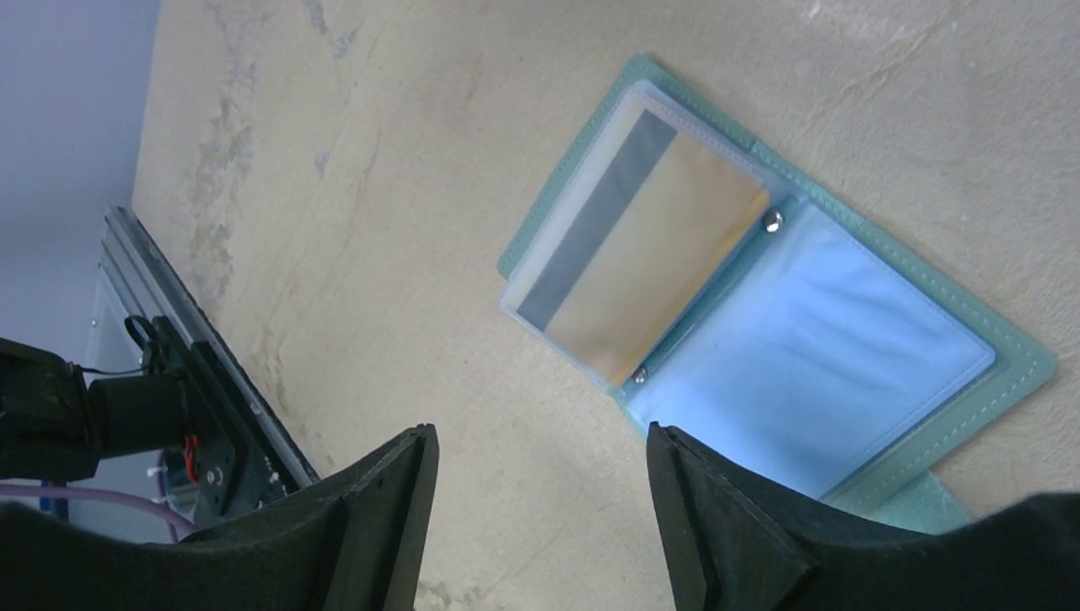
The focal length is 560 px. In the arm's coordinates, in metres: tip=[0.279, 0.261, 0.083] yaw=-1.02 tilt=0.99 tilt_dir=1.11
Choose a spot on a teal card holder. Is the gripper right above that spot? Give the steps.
Teal card holder: pixel (987, 362)
Going straight down, the gripper lands at: (651, 421)
Offset right in the picture ≈ 0.094 m
Offset up in the picture ≈ 0.022 m
Picture right, in the arm's axes = (cos(yaw), sin(yaw)) = (cos(-1.02), sin(-1.02)) = (0.523, -0.852)
Picture up, in the arm's axes = (-sin(yaw), cos(yaw)) = (0.852, 0.523)
Move = offset right × picture right + offset up × picture up = 0.094 × (0.523, -0.852) + 0.022 × (0.852, 0.523) = (0.068, -0.069) m
Target = tip + move = (0.279, 0.261) + (0.068, -0.069) = (0.347, 0.192) m
Distance to move = √(0.068² + (-0.069)²) = 0.097 m
Lined up (within 0.02 m)? 0.097 ≥ 0.02, so no
